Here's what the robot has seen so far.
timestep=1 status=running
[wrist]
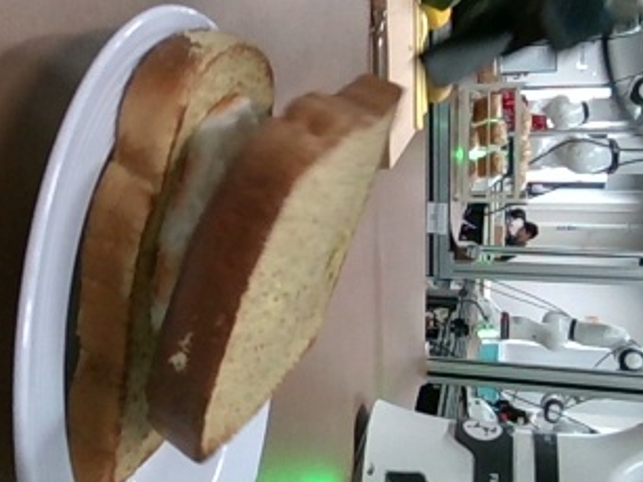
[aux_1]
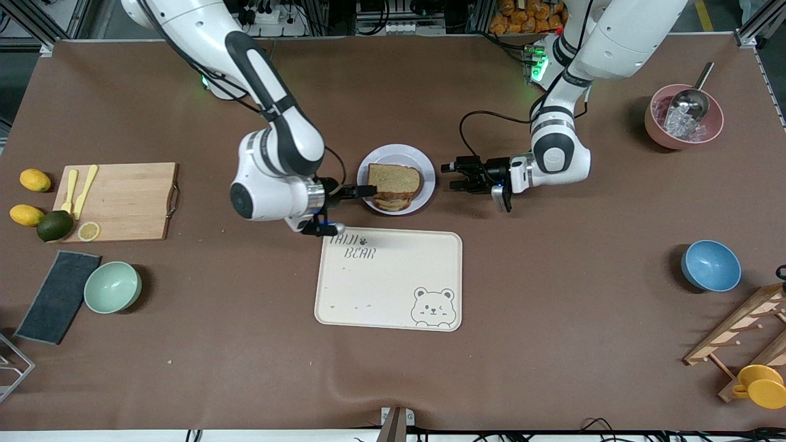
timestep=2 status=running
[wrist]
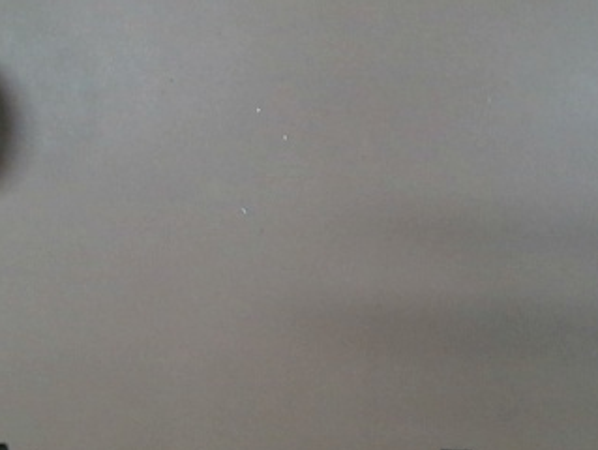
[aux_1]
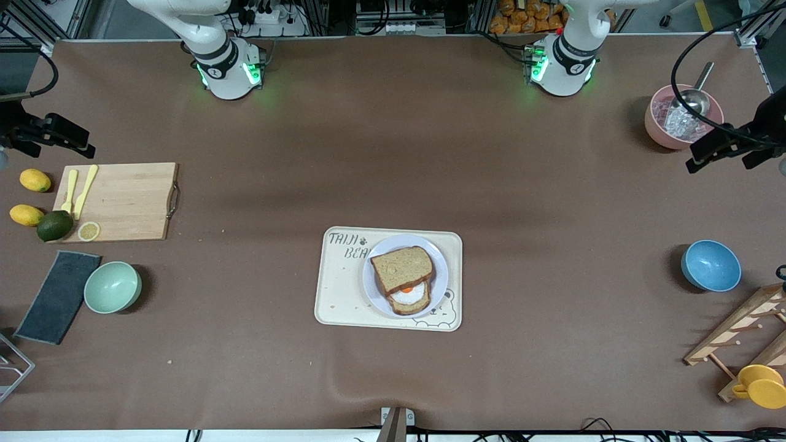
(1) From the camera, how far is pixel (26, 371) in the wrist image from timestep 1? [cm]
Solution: 17.6 cm
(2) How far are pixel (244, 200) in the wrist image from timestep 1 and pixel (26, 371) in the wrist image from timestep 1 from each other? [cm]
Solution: 6.8 cm
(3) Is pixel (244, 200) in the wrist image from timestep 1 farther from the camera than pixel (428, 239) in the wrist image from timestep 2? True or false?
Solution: false
